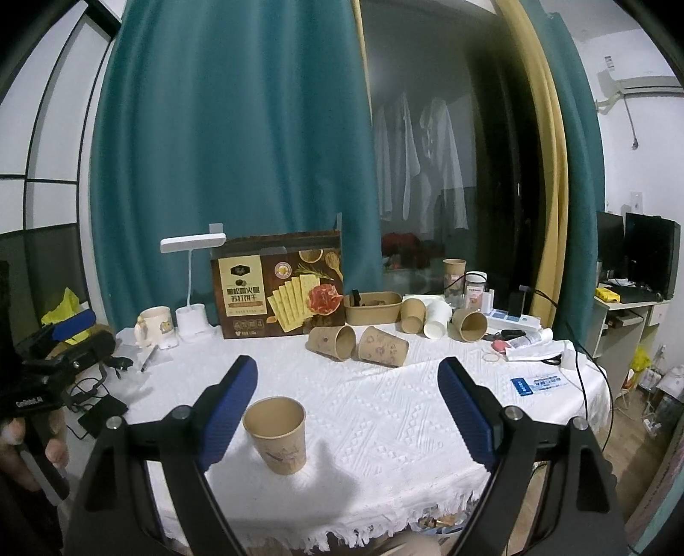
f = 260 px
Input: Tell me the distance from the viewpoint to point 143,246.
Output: 64.1 centimeters
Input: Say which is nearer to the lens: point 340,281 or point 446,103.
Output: Point 340,281
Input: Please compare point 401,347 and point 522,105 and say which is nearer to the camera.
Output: Point 401,347
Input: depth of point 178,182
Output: 60.5 centimeters
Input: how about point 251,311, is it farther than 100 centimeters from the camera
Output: No
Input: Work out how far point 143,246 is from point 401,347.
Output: 79.8 centimeters
